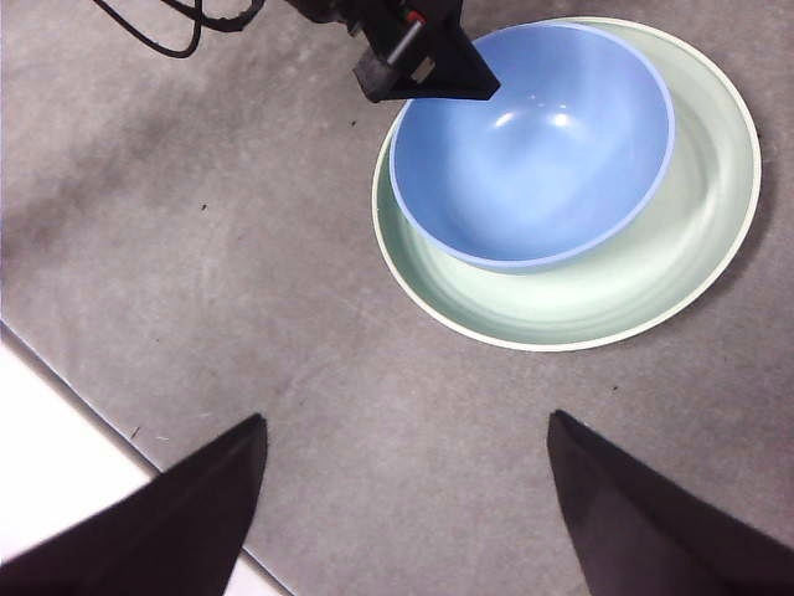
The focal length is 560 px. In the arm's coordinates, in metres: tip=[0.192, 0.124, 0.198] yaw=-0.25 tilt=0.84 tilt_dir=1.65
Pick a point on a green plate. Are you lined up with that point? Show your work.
Green plate: at (633, 282)
Spot straight below the gripper: (527, 494)
Offset right in the picture ≈ 0.064 m
Offset up in the picture ≈ 0.103 m
Picture right, in the arm's axes = (cos(yaw), sin(yaw)) = (cos(-0.25), sin(-0.25)) = (0.969, -0.247)
Picture up, in the arm's axes = (-sin(yaw), cos(yaw)) = (0.247, 0.969)
Move = offset right · picture right + offset up · picture up = 0.064 · (0.969, -0.247) + 0.103 · (0.247, 0.969) = (0.087, 0.084) m
New position = tip + move = (0.192, 0.124) + (0.087, 0.084) = (0.279, 0.208) m
Length of the move = √(0.087² + 0.084²) = 0.121 m
Lined up (within 0.02 m)? 0.121 ≥ 0.02, so no
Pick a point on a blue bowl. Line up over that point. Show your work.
Blue bowl: at (519, 179)
Spot straight below the gripper: (527, 494)
Offset right in the picture ≈ 0.011 m
Offset up in the picture ≈ 0.176 m
Picture right, in the arm's axes = (cos(yaw), sin(yaw)) = (cos(-0.25), sin(-0.25)) = (0.969, -0.247)
Picture up, in the arm's axes = (-sin(yaw), cos(yaw)) = (0.247, 0.969)
Move = offset right · picture right + offset up · picture up = 0.011 · (0.969, -0.247) + 0.176 · (0.247, 0.969) = (0.054, 0.168) m
New position = tip + move = (0.192, 0.124) + (0.054, 0.168) = (0.246, 0.292) m
Length of the move = √(0.054² + 0.168²) = 0.176 m
Lined up to begin with (within 0.02 m)? 0.176 ≥ 0.02, so no
